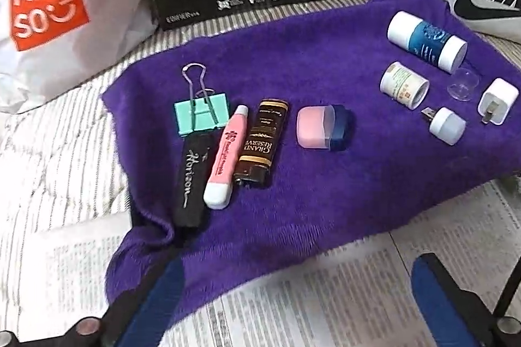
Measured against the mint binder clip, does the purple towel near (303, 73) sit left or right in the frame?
right

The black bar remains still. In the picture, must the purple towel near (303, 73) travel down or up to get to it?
down

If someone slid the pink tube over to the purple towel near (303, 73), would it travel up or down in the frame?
up

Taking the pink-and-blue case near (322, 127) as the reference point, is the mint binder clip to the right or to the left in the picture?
left

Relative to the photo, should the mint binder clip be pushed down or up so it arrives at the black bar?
down

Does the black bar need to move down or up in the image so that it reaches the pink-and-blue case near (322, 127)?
up

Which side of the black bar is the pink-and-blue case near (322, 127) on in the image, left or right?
right

